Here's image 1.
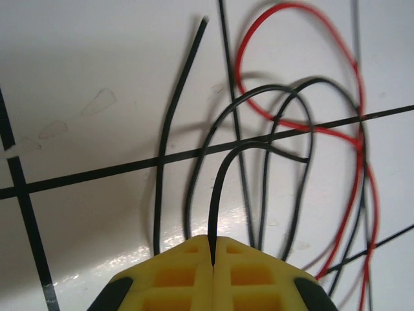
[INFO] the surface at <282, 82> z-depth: 5.7 inches.
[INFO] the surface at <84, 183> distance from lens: 4.2 inches.
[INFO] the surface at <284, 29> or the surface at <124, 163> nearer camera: The surface at <124, 163>.
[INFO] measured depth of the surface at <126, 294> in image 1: 2.3 inches.
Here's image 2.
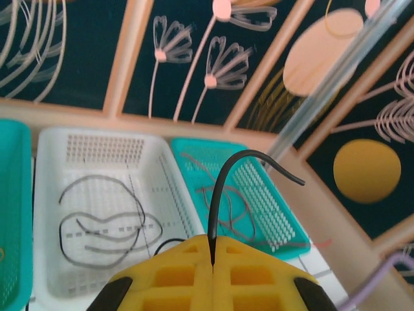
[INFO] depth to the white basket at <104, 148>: 22.6 inches.
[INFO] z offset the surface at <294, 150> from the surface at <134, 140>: 12.3 inches.
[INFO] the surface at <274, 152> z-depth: 37.7 inches.
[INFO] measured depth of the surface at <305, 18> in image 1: 5.8 inches.
